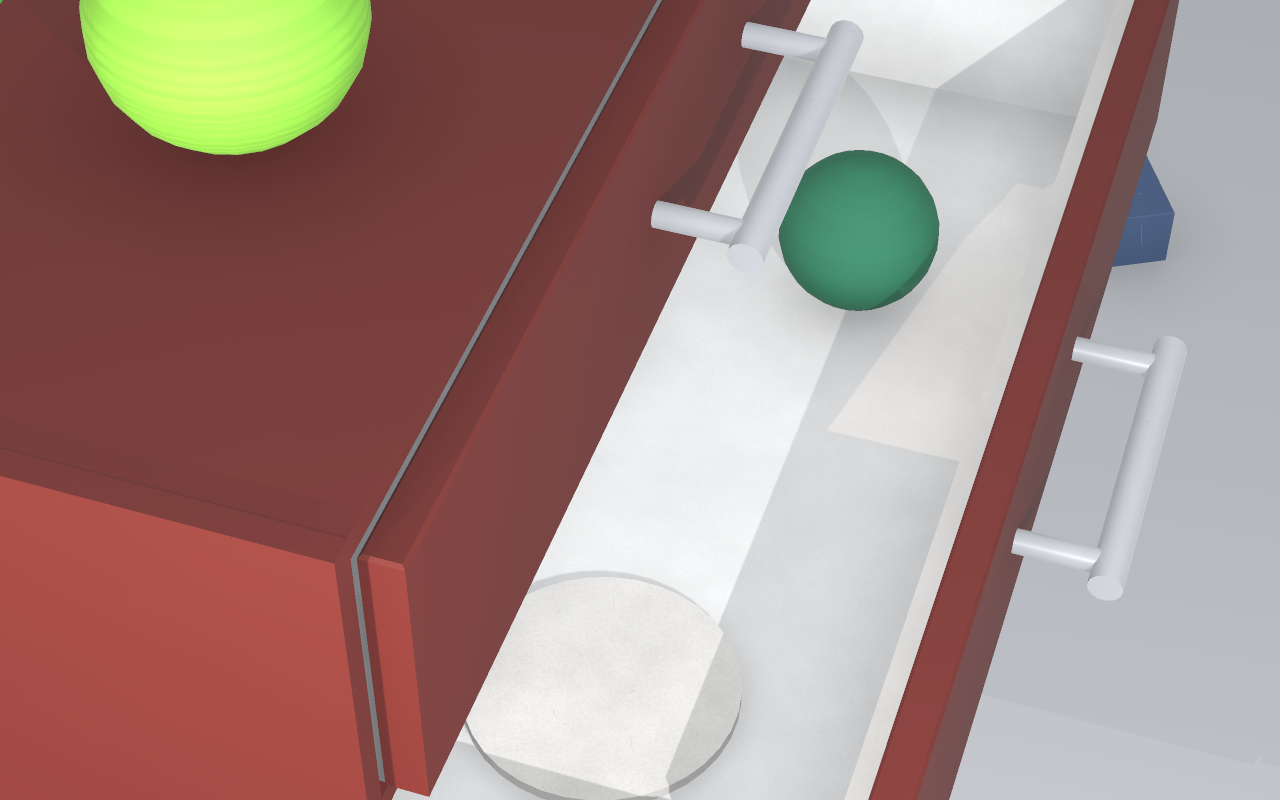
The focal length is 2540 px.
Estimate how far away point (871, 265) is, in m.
0.876
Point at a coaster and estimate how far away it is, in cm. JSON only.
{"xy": [607, 693], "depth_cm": 78.8}
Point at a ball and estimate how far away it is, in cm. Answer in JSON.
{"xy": [859, 230], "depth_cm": 87.3}
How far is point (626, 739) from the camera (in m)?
0.776
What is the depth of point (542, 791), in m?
0.763
